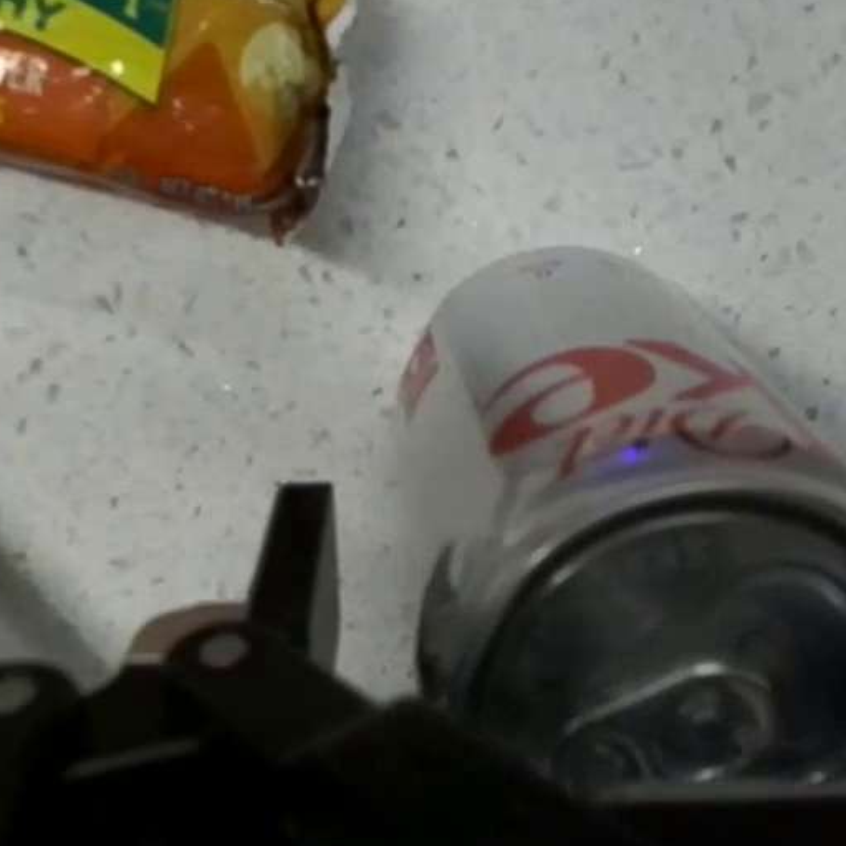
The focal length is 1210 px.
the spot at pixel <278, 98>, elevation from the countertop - 1.9 centimeters
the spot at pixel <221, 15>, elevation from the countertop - 1.9 centimeters
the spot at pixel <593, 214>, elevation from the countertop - 0.0 centimeters
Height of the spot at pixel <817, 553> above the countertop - 10.2 centimeters
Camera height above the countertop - 20.4 centimeters
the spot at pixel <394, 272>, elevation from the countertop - 0.0 centimeters
